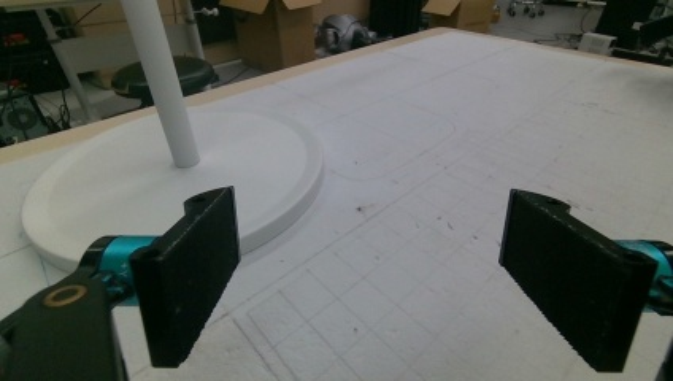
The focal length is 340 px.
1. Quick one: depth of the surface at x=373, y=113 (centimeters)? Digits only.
36.8
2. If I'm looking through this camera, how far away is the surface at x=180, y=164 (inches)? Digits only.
10.1
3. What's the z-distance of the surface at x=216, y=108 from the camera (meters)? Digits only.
0.372
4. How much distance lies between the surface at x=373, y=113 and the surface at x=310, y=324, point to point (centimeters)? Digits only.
25.6
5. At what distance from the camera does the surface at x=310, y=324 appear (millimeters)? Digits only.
164
